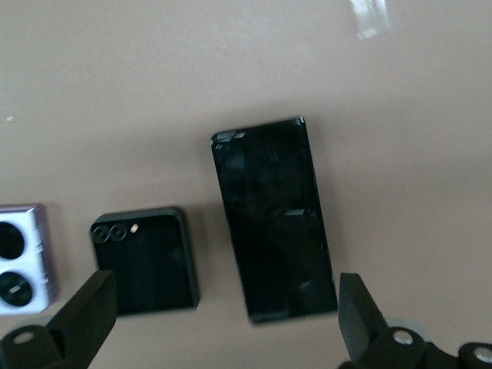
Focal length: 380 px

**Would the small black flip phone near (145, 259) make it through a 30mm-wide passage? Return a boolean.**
false

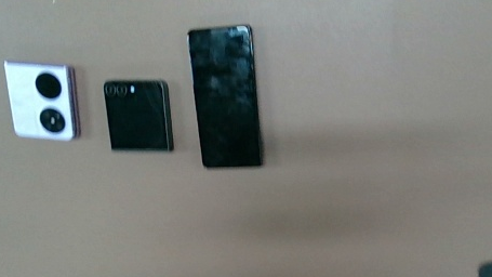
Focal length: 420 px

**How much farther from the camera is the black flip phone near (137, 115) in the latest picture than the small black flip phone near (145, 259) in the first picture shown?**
193mm

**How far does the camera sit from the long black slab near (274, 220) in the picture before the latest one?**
278mm

